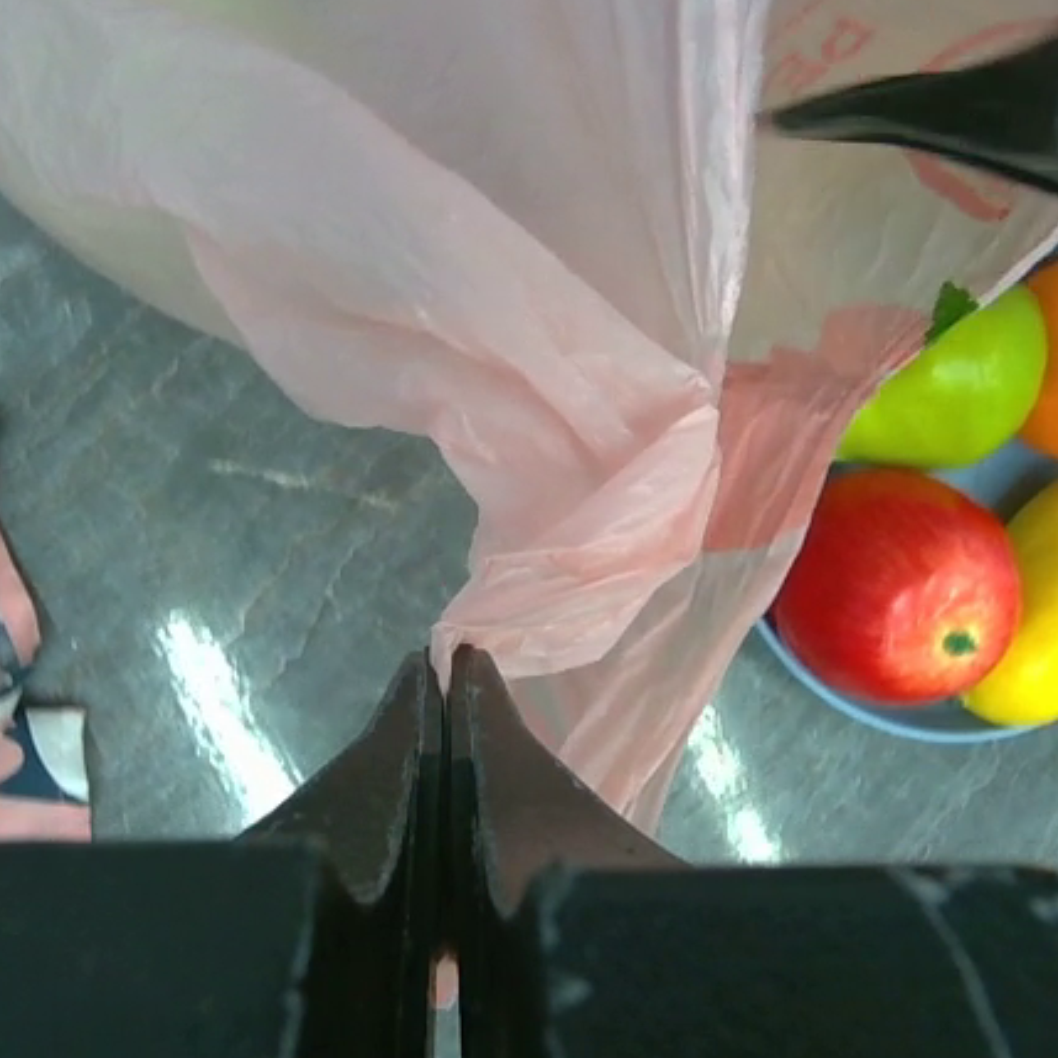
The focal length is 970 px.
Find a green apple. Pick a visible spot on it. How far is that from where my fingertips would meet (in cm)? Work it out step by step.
Where the fingertips would meet: at (449, 672), depth ≈ 14.9 cm
Green apple: at (958, 400), depth ≈ 30.9 cm
Ahead = object depth − fingertip depth = 30.9 − 14.9 = 16.0 cm
Right of the fingertips ≈ 16.2 cm
Down from the fingertips ≈ -6.7 cm
Distance = √(ahead² + right² + down²) = √(16.0² + 16.2² + (-6.7)²) = 23.7 cm
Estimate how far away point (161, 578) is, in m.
0.34
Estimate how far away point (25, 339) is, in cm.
33.1
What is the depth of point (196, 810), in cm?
34.8
